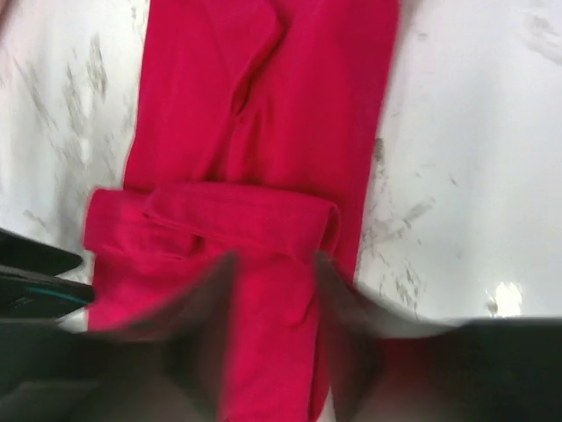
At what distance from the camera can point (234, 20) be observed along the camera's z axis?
0.707 feet

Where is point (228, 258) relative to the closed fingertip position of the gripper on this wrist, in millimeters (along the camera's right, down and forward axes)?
(-18, -2, -14)

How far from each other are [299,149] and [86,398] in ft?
0.534

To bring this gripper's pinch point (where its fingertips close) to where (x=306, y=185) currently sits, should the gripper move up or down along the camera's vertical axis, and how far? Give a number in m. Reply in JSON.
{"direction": "up", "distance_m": 0.035}

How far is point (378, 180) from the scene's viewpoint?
0.189m

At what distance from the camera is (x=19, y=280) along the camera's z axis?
8.25 inches

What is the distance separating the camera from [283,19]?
0.192m

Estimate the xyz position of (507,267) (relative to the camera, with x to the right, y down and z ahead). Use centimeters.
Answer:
(10.7, 2.6, 15.9)

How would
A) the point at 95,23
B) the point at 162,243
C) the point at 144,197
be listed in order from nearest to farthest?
the point at 162,243, the point at 144,197, the point at 95,23

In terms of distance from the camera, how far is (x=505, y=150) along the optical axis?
0.526 ft

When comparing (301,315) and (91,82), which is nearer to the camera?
(301,315)

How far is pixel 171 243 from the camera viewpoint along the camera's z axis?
0.214m

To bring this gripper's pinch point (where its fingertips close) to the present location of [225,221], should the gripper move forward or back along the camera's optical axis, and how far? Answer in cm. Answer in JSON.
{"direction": "forward", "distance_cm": 4.8}

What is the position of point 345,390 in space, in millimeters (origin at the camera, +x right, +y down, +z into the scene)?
(15, 40, 76)

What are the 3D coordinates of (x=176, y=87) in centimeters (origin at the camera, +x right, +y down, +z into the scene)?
(-7.6, -9.1, 25.1)

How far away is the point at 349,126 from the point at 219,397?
13.6cm

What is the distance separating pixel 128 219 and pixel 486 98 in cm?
22.4

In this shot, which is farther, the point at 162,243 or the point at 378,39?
the point at 162,243

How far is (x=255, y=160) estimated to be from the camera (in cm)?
20.8

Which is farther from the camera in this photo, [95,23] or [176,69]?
[95,23]

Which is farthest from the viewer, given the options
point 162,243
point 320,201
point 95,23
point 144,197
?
point 95,23

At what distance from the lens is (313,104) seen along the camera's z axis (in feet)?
0.600

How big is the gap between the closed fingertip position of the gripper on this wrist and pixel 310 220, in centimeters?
3.6

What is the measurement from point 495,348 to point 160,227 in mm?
212

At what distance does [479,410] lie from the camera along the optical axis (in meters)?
0.032

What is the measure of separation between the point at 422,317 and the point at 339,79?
0.130 metres

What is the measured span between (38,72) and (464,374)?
1.485ft
